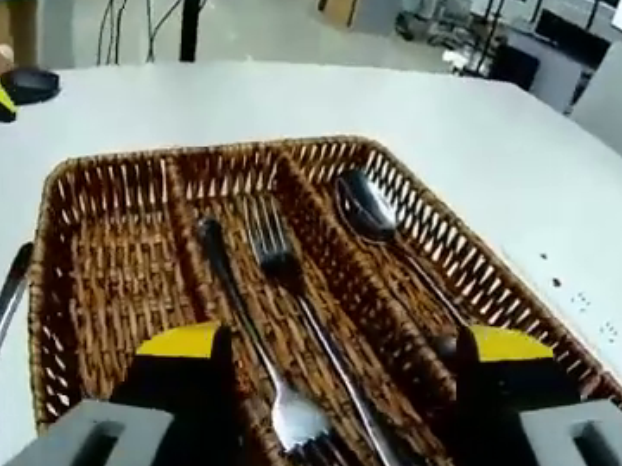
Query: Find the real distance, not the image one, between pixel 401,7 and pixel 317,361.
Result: They're about 5224 millimetres apart.
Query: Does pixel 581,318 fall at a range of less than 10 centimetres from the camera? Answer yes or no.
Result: No
